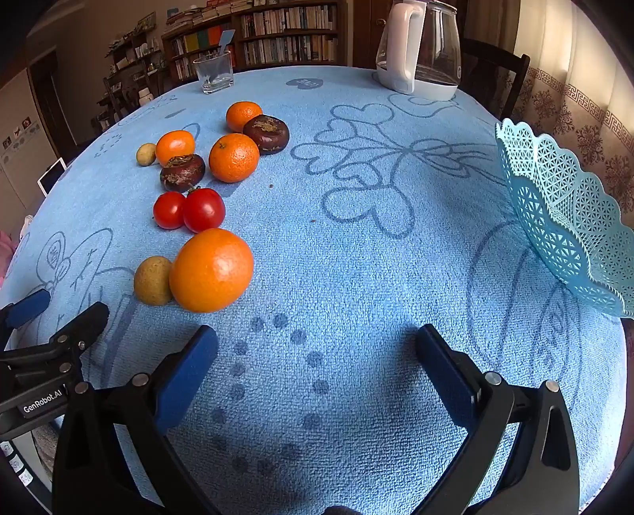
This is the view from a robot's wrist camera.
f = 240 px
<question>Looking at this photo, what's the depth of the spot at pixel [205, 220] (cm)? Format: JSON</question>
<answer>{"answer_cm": 13.6}</answer>
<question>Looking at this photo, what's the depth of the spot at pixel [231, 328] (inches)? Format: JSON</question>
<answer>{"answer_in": 4.4}</answer>
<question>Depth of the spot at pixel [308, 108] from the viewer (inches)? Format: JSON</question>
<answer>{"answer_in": 9.8}</answer>
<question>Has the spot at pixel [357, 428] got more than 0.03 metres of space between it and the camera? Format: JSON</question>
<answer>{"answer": true}</answer>
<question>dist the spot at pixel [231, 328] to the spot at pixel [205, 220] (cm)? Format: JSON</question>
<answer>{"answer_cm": 6.7}</answer>
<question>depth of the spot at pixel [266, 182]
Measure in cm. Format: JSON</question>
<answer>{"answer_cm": 17.5}</answer>
